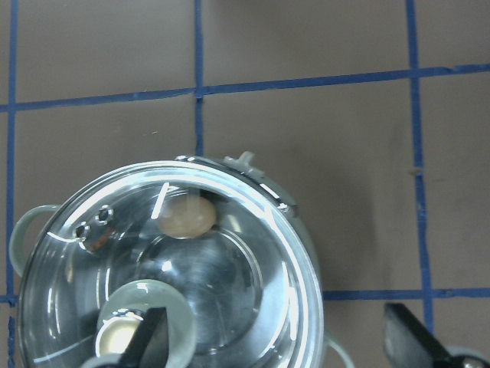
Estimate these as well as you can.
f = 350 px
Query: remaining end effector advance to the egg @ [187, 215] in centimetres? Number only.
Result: 18.3
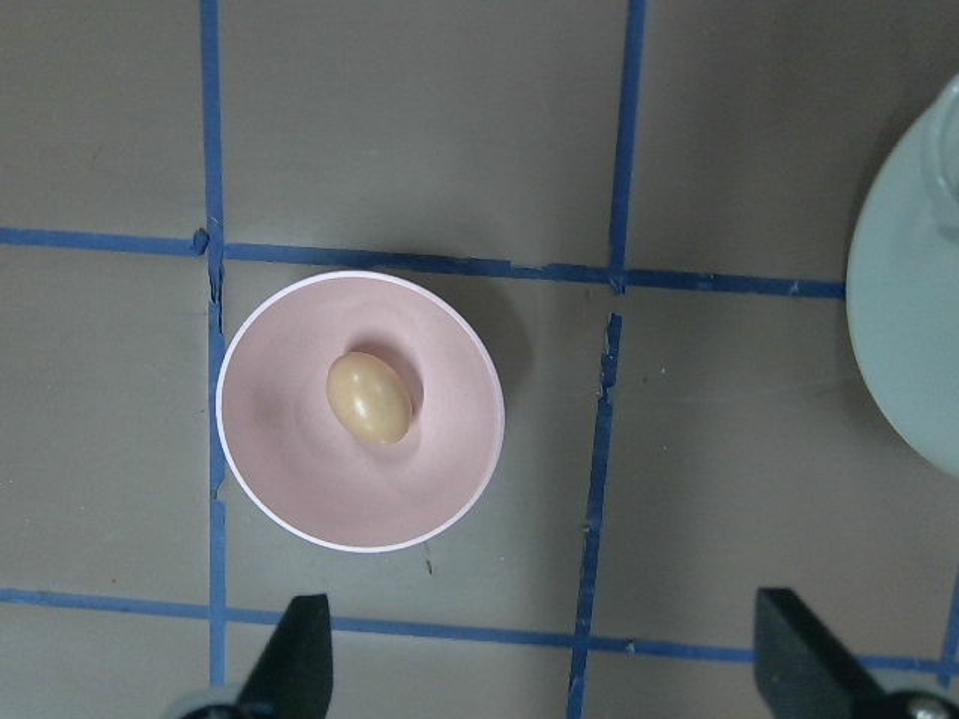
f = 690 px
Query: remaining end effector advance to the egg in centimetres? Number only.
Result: 22.6
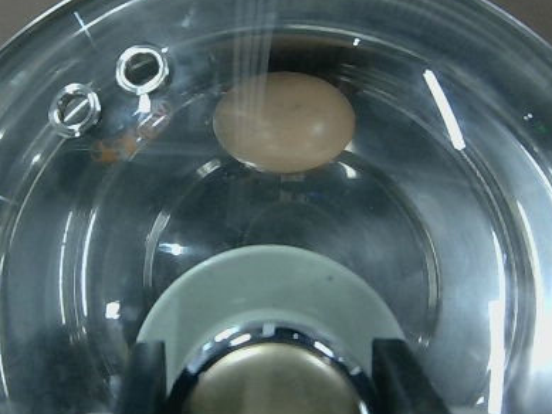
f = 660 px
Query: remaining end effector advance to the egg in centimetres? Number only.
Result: 12.6
